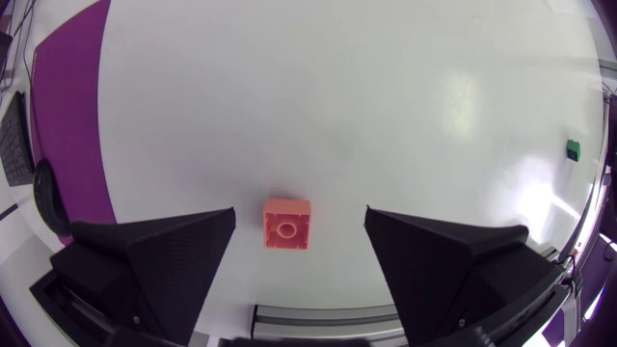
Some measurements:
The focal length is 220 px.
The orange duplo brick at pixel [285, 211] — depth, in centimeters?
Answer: 14.1 centimeters
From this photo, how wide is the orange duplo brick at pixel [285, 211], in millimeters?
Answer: 30 millimeters
